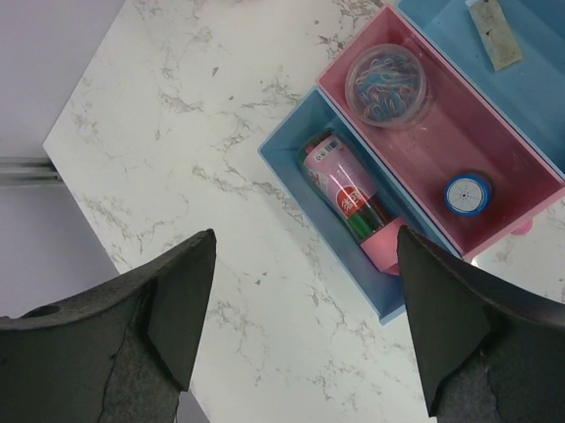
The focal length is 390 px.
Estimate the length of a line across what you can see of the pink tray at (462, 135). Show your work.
Physical span ≈ 16.7 cm
Edges: (346, 47), (519, 225)
Span in the image = √((519 - 346)² + (225 - 47)²) = 248 px
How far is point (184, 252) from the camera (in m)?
0.11
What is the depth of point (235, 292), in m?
0.42
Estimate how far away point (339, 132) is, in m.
0.34
